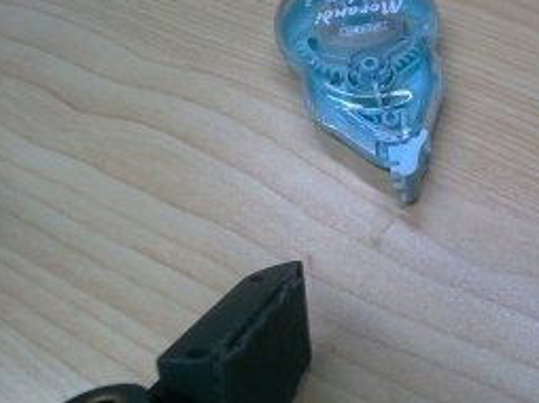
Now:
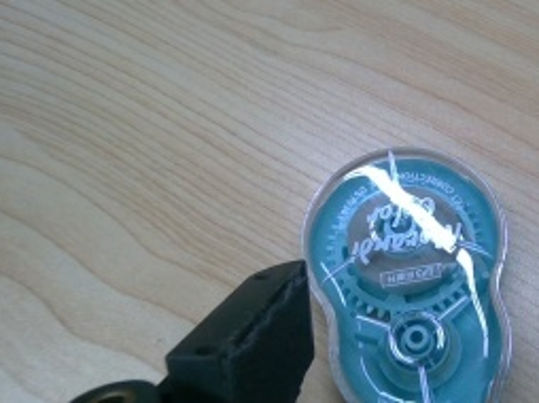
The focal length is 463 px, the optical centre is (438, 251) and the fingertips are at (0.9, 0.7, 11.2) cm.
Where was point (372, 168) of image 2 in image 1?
out of view
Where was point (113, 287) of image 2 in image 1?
[113, 80]
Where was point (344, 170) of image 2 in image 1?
out of view
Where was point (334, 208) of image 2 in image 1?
[301, 2]
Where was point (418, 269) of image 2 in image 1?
[369, 25]
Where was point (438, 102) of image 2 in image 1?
out of view
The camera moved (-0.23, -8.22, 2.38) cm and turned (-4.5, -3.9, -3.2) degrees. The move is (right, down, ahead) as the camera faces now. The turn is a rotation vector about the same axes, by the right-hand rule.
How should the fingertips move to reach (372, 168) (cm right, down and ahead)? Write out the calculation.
Same point in image 1: out of view, so can't triangulate
Depth ≈ 12.2 cm
Right of the camera = (x - centre x) × depth / focal length = (372 - 438) × 12.2 / 463 = -1.7 cm
Down from the camera = (y - centre y) × depth / focal length = (168 - 251) × 12.2 / 463 = -2.2 cm
Offset = (right, down, depth) - fingertips = (-1.7, -2.2, 12.2) - (0.9, 0.7, 11.2) = (-2.6, -2.9, 1.0) cm
Between the fingers? no
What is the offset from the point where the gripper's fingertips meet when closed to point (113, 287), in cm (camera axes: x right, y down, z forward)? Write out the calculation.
Same point in image 1: (113, 80)
Lens distortion: small
Corrected for the turn = (113, 80) rotated by (4.5, 3.9, 3.2) degrees = (159, 29)
Disparity in y = 29 - 287 = -258 px
Pixels from centre = 29 - 251 = -222 px
Depth = (focal length × move down - pixels from centre × move ahead) / disparity = (463 × (-8.22) - (-222) × 2.38) / (-258) = (-3805.86 - (-528.36)) / (-258) = -3277.5 / (-258) = 12.7 cm
Right of the camera = (x - centre x) × depth / focal length = (113 - 438) × 12.7 / 463 = -8.9 cm
Down from the camera = (y - centre y) × depth / focal length = (287 - 251) × 12.7 / 463 = 1.0 cm
Offset = (right, down, depth) - fingertips = (-8.9, 1.0, 12.7) - (0.9, 0.7, 11.2) = (-9.8, 0.3, 1.5) cm
Between the fingers? no
